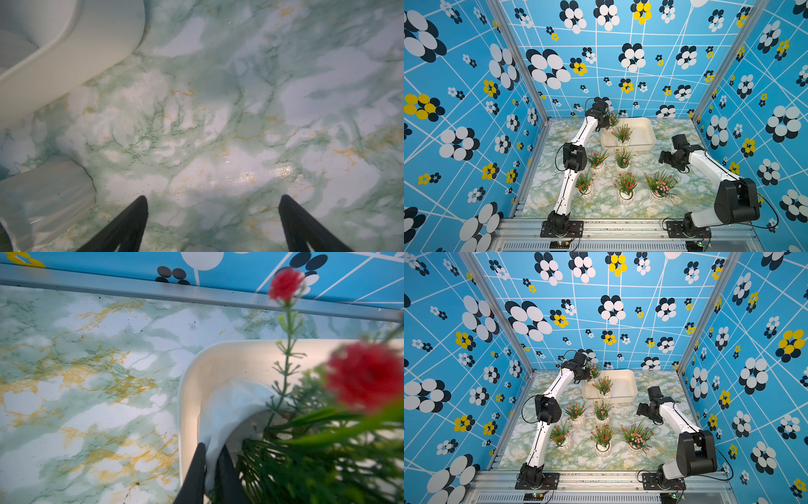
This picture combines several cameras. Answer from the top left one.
(1) Quick check: fingertips to the ribbed white pot at column 48, row 196, along the approach axis, how far, in millimeters?
Solution: 51 millimeters
(2) left or right to line up w/ the ribbed white pot at column 48, row 196?
Solution: left
